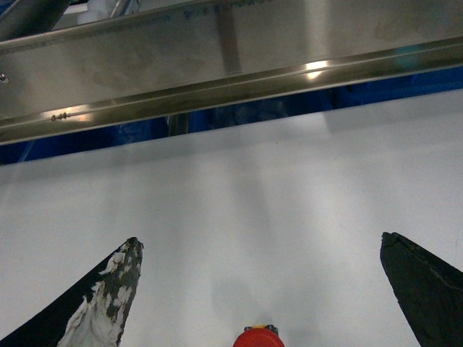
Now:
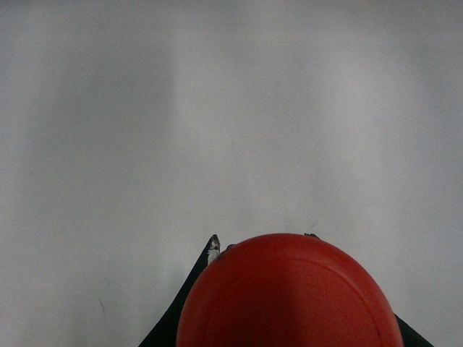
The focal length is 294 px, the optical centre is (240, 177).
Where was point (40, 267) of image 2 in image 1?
[155, 336]
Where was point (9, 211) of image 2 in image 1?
[137, 305]
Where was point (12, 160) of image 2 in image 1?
hidden
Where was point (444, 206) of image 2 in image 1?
[385, 284]
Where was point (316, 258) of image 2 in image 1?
on the gripper
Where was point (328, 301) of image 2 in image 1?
on the gripper
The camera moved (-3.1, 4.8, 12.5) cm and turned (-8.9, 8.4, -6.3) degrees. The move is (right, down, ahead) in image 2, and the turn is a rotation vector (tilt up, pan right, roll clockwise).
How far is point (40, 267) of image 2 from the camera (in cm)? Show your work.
Match in image 1: (155, 336)
Lens distortion: small
Corrected for the turn = (155, 336) rotated by (8.9, -8.4, 6.3) degrees = (99, 276)
Disparity in x = 99 - 40 = 59 px
Pixels from centre = 99 - 240 = -141 px
Depth = (focal length × move right - pixels from centre × move ahead) / disparity = (294 × (-3.1) - (-141) × 12.5) / 59 = (-911.4 - (-1762.5)) / 59 = 851.1 / 59 = 14.4 cm
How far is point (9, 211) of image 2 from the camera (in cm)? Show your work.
Match in image 1: (137, 305)
Lens distortion: small
Corrected for the turn = (137, 305) rotated by (8.9, -8.4, 6.3) degrees = (81, 246)
Disparity in x = 81 - 9 = 72 px
Pixels from centre = 81 - 240 = -159 px
Depth = (focal length × move right - pixels from centre × move ahead) / disparity = (294 × (-3.1) - (-159) × 12.5) / 72 = (-911.4 - (-1987.5)) / 72 = 1076.1 / 72 = 14.9 cm
